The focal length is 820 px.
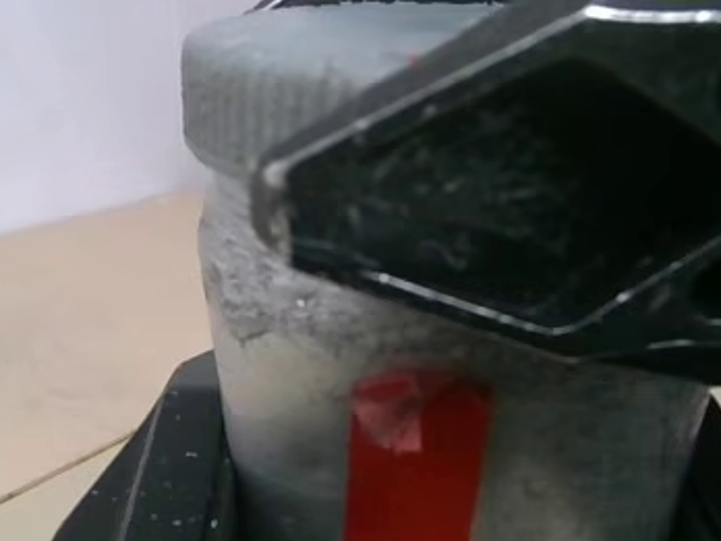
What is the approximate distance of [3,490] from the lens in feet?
1.023

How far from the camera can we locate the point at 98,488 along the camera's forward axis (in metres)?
0.067

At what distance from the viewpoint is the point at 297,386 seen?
6.0 centimetres

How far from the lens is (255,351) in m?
0.062

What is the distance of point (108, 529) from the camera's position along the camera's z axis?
63 millimetres

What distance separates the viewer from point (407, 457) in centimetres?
5.7

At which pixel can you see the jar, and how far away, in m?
[444,442], 0.057 m

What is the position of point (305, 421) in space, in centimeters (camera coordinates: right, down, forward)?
(-0.4, 1.1, 6.1)

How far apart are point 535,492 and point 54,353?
432 mm

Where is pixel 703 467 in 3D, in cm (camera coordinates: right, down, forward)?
(3.0, 1.7, 7.0)

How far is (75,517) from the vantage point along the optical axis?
6.5 cm

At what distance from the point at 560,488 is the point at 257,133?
0.111ft

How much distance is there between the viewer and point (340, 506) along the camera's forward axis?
0.063 meters
